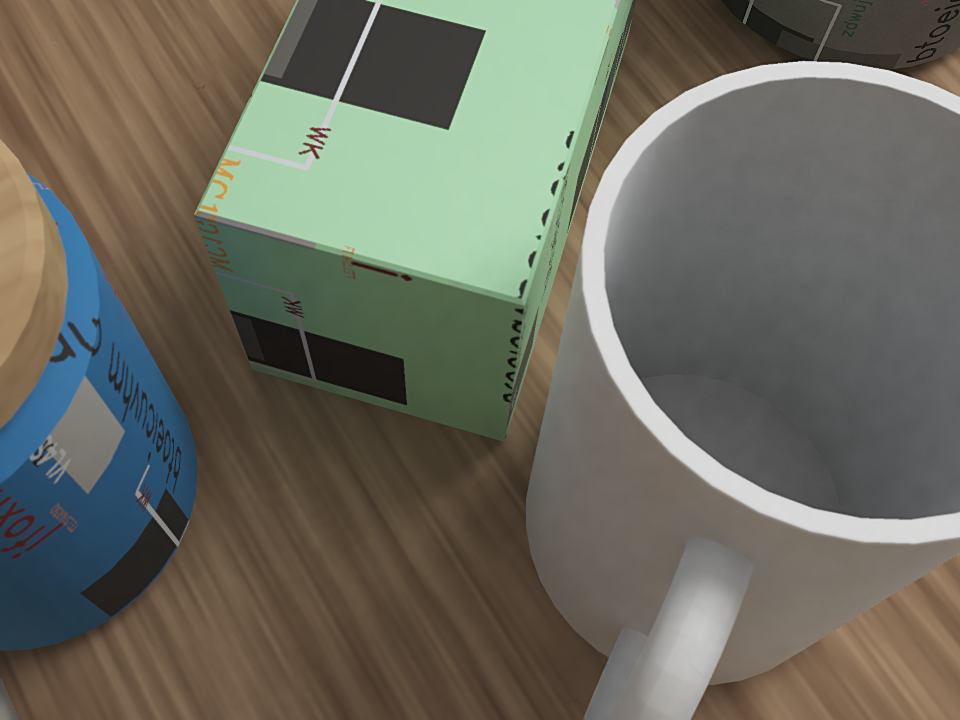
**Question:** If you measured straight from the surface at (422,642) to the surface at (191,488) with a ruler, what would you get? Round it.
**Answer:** Straight line: 6 cm.

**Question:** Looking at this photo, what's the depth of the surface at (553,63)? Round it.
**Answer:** I'd say 22 cm.

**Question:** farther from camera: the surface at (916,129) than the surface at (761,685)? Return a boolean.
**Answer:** False

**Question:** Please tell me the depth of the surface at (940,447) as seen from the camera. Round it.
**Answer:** About 20 cm.

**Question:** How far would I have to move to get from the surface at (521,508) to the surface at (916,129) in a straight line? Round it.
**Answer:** Estimated: 12 cm.

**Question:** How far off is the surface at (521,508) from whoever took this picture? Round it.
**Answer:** The surface at (521,508) sits about 26 cm away.

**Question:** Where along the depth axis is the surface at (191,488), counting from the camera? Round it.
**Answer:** Roughly 25 cm.

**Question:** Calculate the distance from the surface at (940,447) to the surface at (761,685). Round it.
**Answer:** Somewhere around 7 cm.

